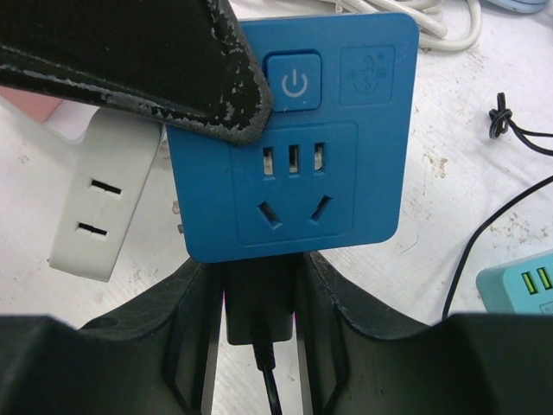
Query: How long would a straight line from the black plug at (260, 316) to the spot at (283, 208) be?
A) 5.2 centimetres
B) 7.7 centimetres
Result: A) 5.2 centimetres
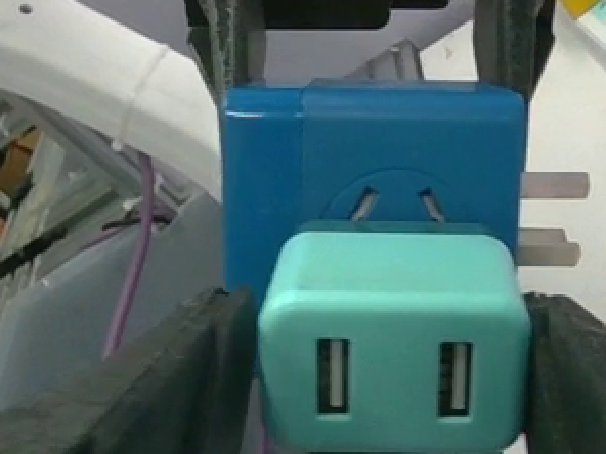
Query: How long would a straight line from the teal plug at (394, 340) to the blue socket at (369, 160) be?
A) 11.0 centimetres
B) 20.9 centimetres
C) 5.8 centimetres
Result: C) 5.8 centimetres
